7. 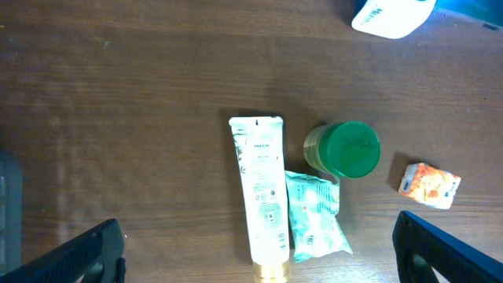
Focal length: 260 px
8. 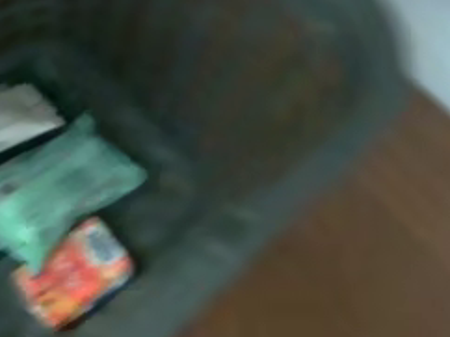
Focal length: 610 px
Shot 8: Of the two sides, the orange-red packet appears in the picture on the left.
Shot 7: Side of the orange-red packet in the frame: right.
